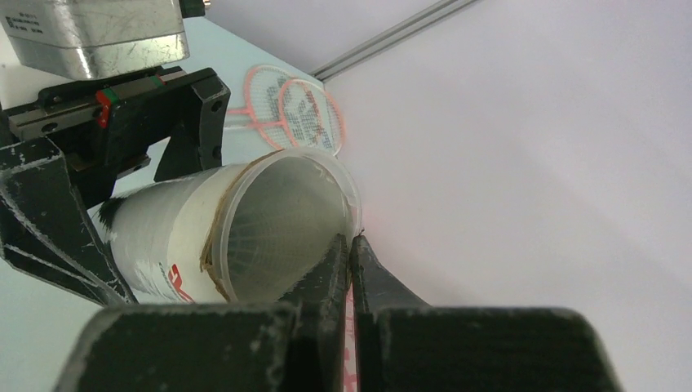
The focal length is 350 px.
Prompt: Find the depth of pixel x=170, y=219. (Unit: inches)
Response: 5.5

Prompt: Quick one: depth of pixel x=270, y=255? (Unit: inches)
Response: 6.0

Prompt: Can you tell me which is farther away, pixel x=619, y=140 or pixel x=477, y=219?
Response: pixel x=477, y=219

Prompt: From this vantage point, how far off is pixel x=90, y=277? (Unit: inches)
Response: 6.6

